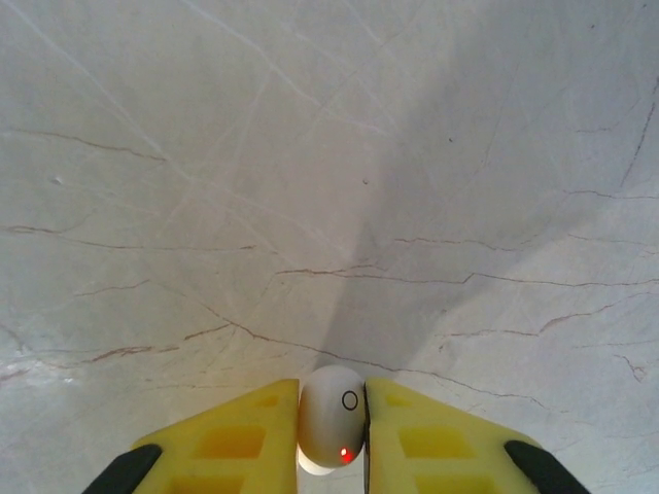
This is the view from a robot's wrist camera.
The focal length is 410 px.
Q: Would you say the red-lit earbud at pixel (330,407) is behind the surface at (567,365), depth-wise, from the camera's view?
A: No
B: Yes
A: A
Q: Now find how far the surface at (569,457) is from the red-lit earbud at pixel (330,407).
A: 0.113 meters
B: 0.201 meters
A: A
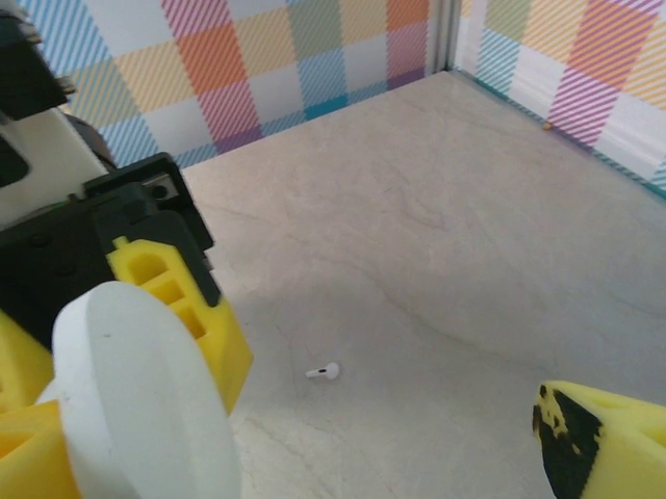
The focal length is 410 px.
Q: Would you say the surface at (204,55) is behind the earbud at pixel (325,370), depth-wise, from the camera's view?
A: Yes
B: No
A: A
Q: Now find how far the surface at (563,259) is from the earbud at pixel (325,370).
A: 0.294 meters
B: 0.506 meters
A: A
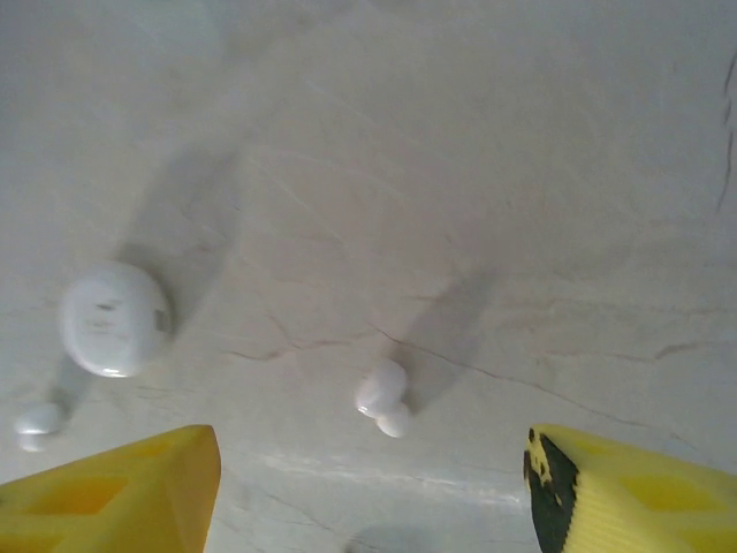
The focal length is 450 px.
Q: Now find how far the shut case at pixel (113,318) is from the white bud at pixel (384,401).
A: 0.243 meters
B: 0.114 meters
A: B
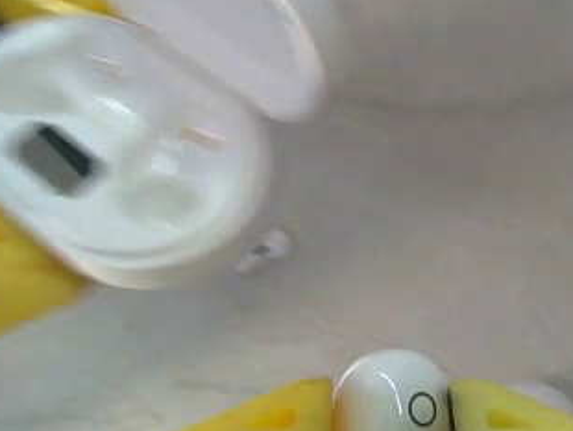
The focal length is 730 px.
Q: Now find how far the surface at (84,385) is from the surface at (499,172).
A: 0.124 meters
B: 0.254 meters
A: B
